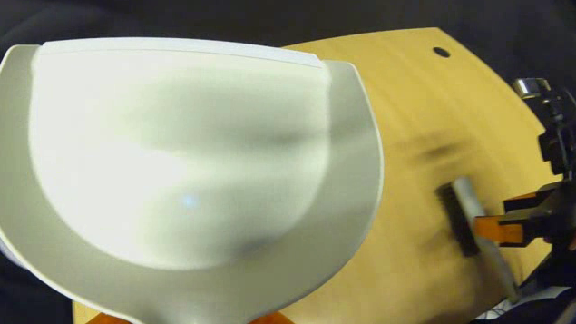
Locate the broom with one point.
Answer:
(468, 201)

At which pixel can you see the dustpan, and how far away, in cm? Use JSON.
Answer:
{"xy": [187, 155], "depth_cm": 13.5}

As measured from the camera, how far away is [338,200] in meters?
0.145

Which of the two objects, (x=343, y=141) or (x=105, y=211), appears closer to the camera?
(x=105, y=211)

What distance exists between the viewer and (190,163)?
135mm

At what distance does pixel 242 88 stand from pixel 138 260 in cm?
10.7

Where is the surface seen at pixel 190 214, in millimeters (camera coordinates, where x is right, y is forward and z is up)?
(-45, 130, -29)

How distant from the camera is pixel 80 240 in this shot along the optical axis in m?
0.101

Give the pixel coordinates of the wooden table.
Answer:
(405, 110)

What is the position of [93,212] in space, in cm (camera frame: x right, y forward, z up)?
(-8.8, 11.0, -2.8)

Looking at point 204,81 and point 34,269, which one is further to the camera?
point 204,81

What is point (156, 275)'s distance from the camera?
111 mm

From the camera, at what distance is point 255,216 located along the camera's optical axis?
142 millimetres

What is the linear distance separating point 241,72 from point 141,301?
12.7cm

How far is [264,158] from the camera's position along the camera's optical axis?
149mm

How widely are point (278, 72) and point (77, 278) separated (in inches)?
5.61

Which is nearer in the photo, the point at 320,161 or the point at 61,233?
the point at 61,233

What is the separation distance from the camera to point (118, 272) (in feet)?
0.329

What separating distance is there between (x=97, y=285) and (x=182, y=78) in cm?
11.3

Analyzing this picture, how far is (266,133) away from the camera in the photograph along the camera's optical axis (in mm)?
149
